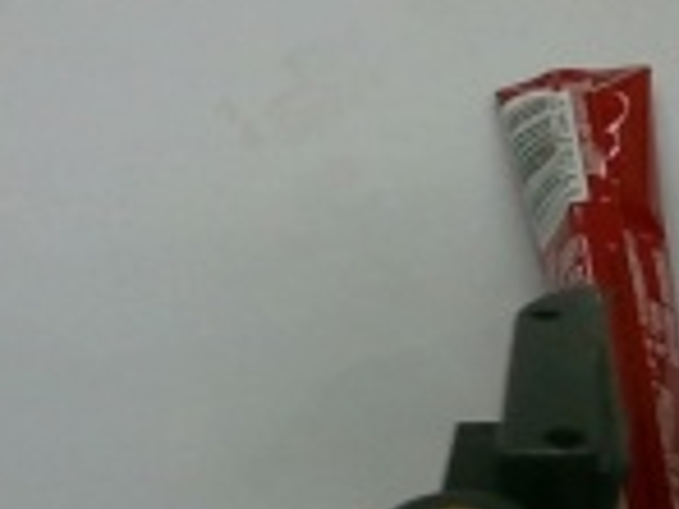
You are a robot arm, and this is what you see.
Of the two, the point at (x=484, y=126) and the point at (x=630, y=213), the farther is the point at (x=484, y=126).
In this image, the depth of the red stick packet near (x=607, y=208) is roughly 13.4 centimeters.
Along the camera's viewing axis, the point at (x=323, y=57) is 18.3 centimeters out.
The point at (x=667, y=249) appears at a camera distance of 13.9 centimeters.
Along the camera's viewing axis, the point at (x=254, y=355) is 14.6 centimeters out.
